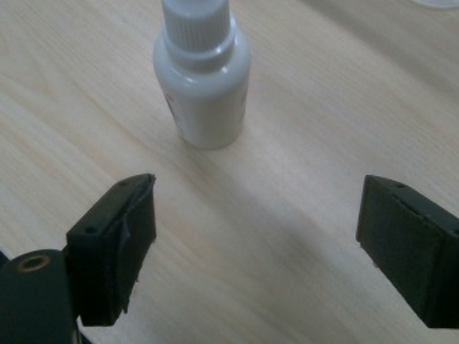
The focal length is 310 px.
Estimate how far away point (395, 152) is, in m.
0.137
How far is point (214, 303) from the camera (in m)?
0.126
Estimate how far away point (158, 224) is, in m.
0.132
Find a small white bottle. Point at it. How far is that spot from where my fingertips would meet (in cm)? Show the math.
Where the fingertips would meet: at (252, 190), depth ~ 11.2 cm
Small white bottle: at (202, 79), depth ~ 9.2 cm
Ahead = object depth - fingertip depth = 9.2 - 11.2 = -2.0 cm
Right of the fingertips ~ -1.6 cm
Down from the fingertips ~ -3.4 cm
Distance = sqrt(ahead**2 + right**2 + down**2) = sqrt((-2.0)**2 + (-1.6)**2 + (-3.4)**2) = 4.3 cm
